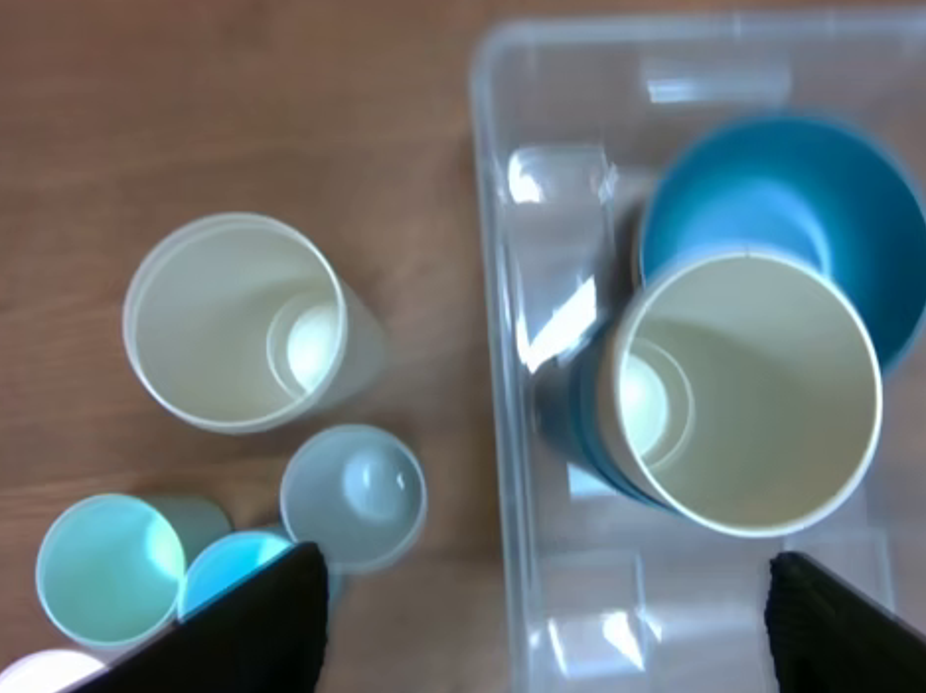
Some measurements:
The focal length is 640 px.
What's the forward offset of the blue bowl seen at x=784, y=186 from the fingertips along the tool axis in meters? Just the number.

0.342

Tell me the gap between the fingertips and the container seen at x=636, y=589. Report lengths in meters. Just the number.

0.365

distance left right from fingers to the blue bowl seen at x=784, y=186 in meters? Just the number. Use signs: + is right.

0.147

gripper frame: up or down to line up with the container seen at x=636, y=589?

down

